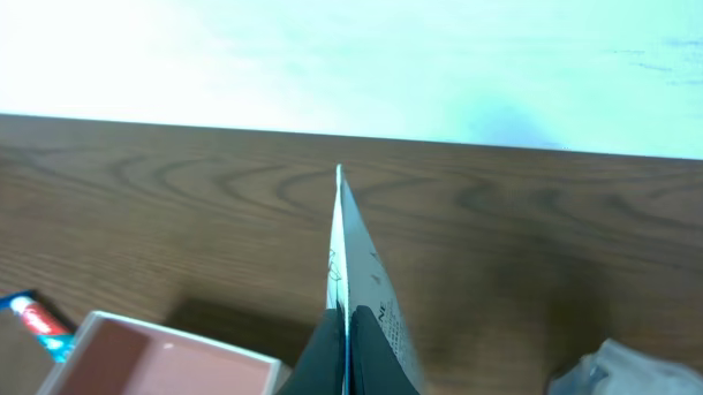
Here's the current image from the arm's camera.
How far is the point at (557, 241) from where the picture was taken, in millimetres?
roughly 410 mm
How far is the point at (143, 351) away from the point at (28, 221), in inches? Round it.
roughly 13 in
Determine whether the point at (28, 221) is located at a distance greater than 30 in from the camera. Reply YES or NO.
NO
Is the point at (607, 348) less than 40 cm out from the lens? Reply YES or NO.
YES
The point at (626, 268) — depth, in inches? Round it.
roughly 15 in
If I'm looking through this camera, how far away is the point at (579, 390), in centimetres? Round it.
roughly 25 cm
